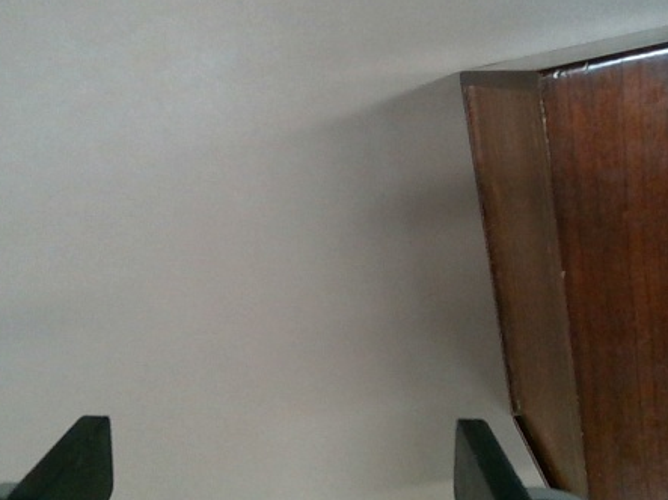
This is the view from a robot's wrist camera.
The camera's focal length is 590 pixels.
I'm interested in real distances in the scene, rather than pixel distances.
Query: Measure the straight-line distance from the spot at pixel (71,472) to the spot at pixel (484,285).
Result: 47.6 cm.
Query: Along the viewing direction, how far away is the spot at pixel (385,478)?
Result: 62.3 cm.
Query: Is the gap between the camera and the spot at pixel (71,472) smaller than 26 cm? Return a boolean.
Result: True
